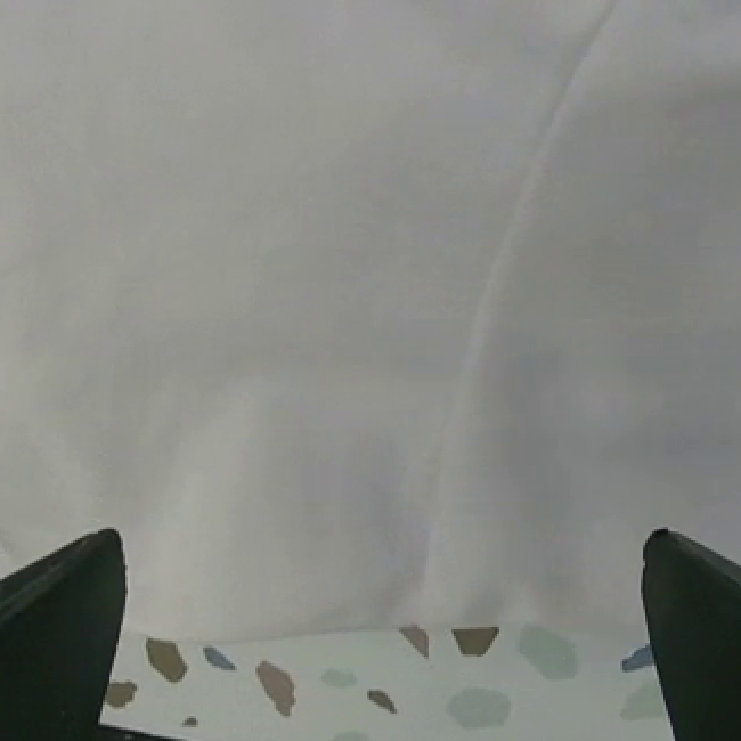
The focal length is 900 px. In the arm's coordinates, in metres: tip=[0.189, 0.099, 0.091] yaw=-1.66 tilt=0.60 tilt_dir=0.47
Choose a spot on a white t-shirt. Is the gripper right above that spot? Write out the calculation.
White t-shirt: at (329, 224)
Spot straight below the gripper: (498, 399)
Offset right in the picture ≈ -0.043 m
Offset up in the picture ≈ 0.041 m
Picture right, in the arm's axes = (cos(yaw), sin(yaw)) = (cos(-1.66), sin(-1.66)) = (-0.089, -0.996)
Picture up, in the arm's axes = (-sin(yaw), cos(yaw)) = (0.996, -0.089)
Move = offset right × picture right + offset up × picture up = -0.043 × (-0.089, -0.996) + 0.041 × (0.996, -0.089) = (0.045, 0.039) m
New position = tip + move = (0.189, 0.099) + (0.045, 0.039) = (0.234, 0.138) m
Distance to move = √(0.045² + 0.039²) = 0.060 m
Lined up (within 0.02 m)? 0.060 ≥ 0.02, so no
